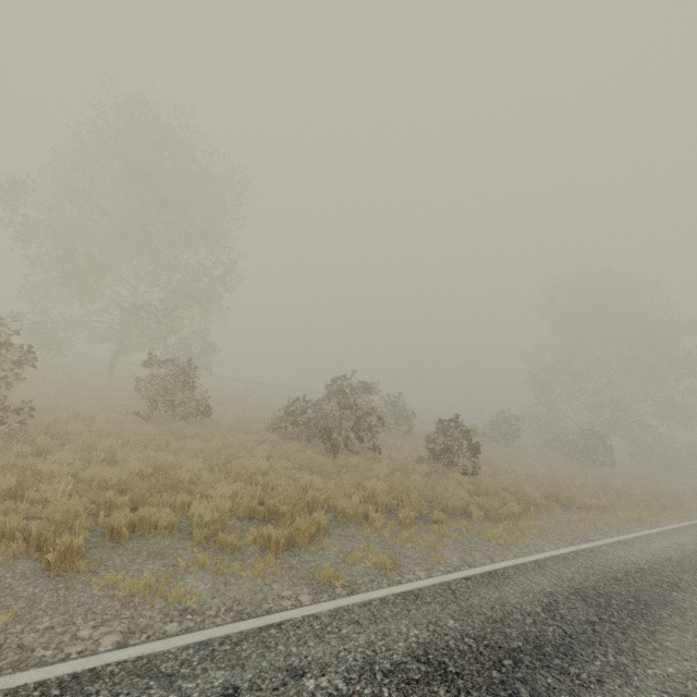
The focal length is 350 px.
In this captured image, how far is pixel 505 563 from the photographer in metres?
7.02

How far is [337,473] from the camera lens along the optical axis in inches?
442

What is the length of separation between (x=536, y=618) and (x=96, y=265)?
24635mm

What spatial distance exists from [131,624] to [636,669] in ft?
20.4

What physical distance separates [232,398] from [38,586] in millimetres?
21309

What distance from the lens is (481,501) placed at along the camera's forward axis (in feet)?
34.9

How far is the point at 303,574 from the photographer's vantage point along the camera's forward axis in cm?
562

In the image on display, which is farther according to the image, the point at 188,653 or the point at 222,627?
the point at 222,627

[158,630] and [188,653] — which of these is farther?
[158,630]

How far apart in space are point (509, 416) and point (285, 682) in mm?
29646

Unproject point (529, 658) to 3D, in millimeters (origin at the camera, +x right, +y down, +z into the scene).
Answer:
(2234, 3817, 4293)

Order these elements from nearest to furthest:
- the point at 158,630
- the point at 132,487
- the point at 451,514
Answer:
the point at 158,630
the point at 132,487
the point at 451,514

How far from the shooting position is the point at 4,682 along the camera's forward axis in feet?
9.70

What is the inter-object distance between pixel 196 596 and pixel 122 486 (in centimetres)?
408

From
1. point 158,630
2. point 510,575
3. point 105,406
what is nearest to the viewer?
point 158,630

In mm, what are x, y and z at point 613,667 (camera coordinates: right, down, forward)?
(3338, 4010, 4387)

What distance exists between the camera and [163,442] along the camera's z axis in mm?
11250

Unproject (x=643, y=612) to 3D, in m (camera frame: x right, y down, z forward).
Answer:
(4.98, 4.47, 5.89)

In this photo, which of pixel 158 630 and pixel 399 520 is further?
pixel 399 520

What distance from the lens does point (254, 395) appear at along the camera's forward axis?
1182 inches

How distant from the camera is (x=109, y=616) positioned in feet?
13.3
